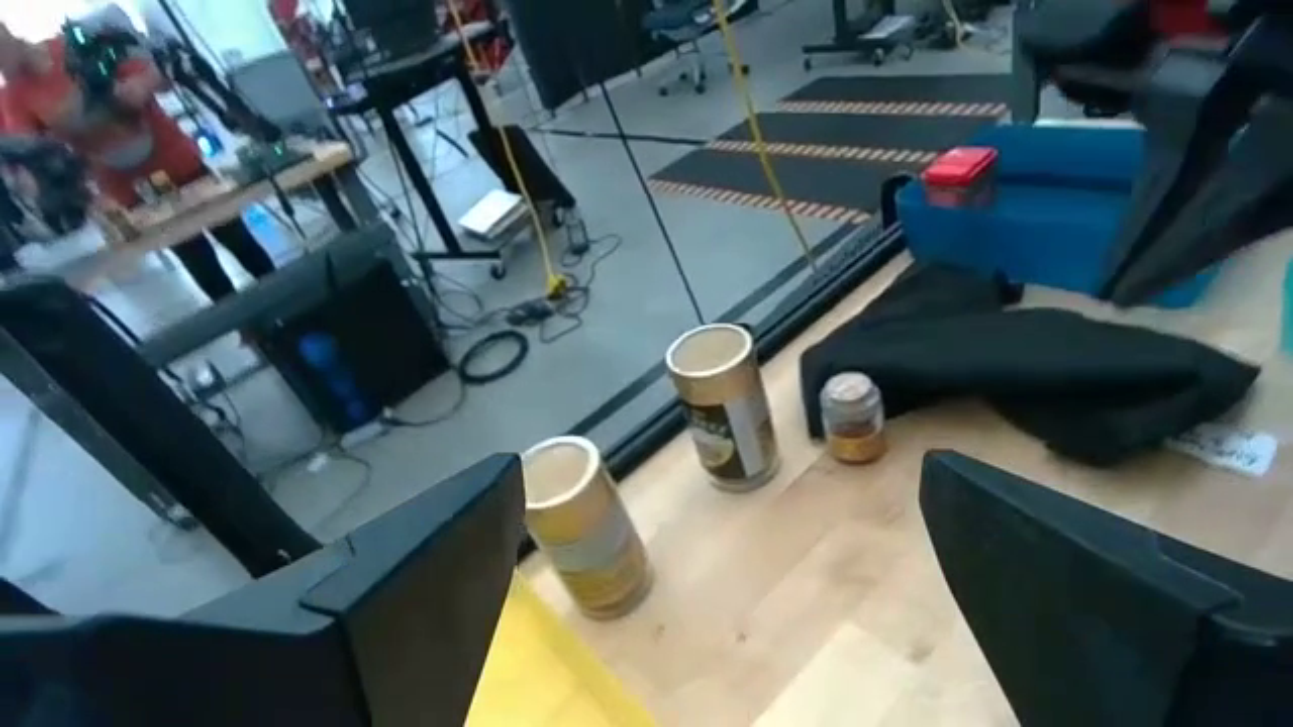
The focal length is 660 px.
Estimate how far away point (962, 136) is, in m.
2.90
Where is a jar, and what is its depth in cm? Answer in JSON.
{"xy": [851, 392], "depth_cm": 44.4}
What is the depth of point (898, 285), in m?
0.57
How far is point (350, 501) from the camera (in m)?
2.08
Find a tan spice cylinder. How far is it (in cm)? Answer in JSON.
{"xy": [586, 536], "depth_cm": 38.2}
